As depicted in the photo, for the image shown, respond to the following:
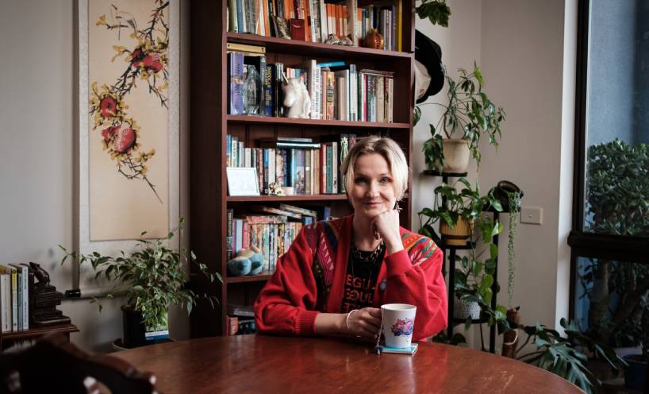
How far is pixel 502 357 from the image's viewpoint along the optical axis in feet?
5.32

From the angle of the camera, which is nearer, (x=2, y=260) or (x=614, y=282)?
(x=2, y=260)

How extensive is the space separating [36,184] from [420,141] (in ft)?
6.70

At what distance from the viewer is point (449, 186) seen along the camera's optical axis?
12.4 ft

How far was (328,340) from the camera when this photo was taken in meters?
1.74

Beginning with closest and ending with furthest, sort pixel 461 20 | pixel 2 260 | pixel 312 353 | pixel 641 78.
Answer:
pixel 312 353
pixel 2 260
pixel 641 78
pixel 461 20

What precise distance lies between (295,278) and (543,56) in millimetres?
2294

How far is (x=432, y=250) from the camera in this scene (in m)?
1.99

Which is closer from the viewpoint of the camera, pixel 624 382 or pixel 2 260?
pixel 2 260

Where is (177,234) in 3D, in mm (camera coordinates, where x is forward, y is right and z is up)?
(3096, -682, -175)

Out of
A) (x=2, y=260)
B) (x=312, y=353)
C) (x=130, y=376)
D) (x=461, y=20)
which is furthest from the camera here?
(x=461, y=20)

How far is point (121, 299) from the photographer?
2971mm

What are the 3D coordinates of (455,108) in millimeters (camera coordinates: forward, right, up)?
(3771, 741, 499)

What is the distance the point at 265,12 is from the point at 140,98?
0.68 metres

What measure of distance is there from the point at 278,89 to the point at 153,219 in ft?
2.70

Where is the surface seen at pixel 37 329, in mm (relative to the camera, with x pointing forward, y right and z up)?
(2541, -1091, -502)

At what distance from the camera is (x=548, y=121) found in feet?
11.7

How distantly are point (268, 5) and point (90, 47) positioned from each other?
809mm

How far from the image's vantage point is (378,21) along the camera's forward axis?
3389 mm

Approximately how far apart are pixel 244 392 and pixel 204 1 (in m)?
2.14

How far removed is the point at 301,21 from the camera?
3.12 meters

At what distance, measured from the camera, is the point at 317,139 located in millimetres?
3424
